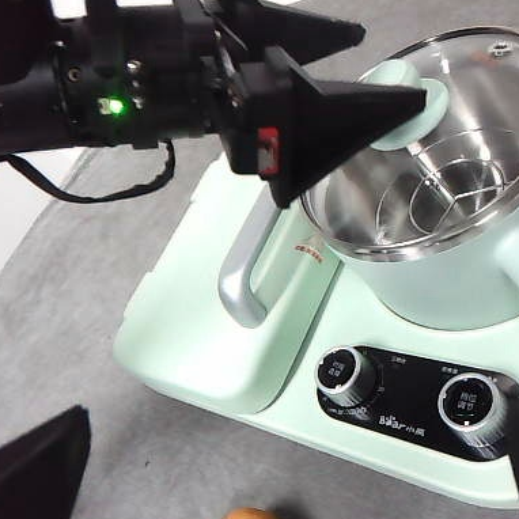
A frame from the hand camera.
What's the sideways correction so the jaws line up with the lid at (405, 203) in millimeters?
Answer:
Right: 65 mm
Is the gripper pointing at the pot at (487, 254) tightly enough, meaning within 39 mm?
Answer:
No
